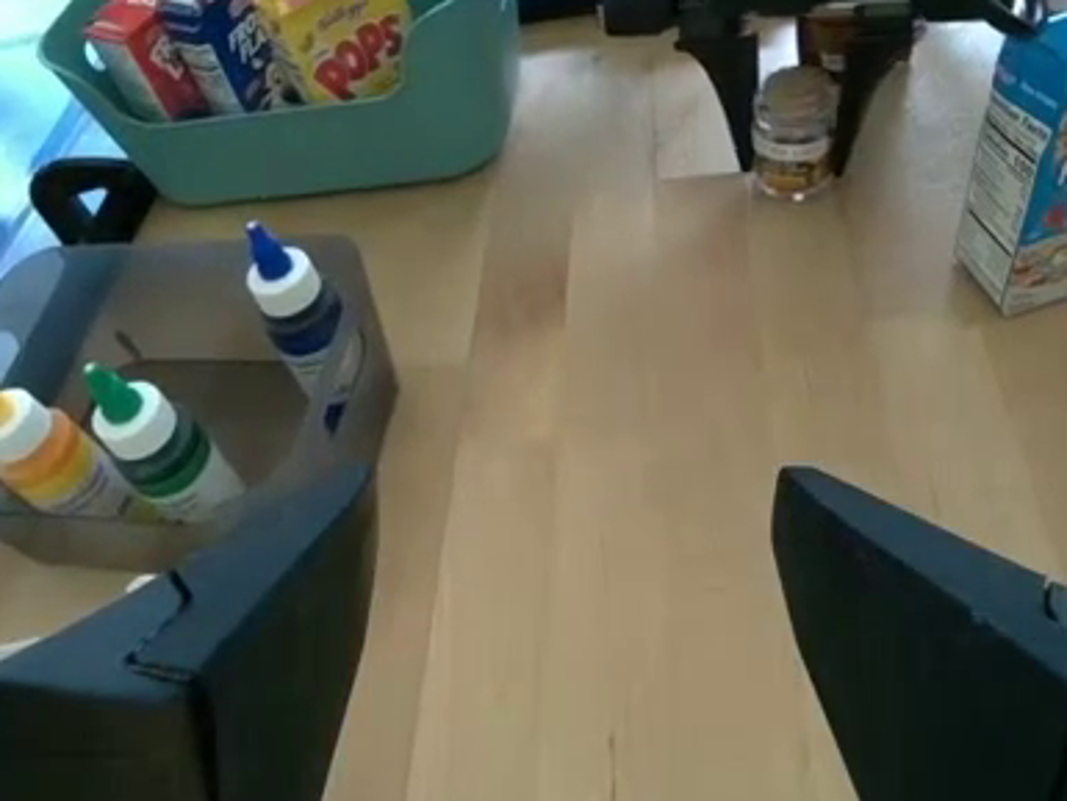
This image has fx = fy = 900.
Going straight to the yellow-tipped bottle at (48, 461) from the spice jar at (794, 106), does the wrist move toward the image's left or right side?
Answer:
left
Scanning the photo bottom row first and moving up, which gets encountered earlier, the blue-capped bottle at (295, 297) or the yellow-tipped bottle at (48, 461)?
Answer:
the yellow-tipped bottle
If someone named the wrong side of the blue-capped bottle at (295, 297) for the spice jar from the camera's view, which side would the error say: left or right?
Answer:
left
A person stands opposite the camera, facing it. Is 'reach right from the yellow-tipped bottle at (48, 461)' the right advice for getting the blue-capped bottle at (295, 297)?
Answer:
no
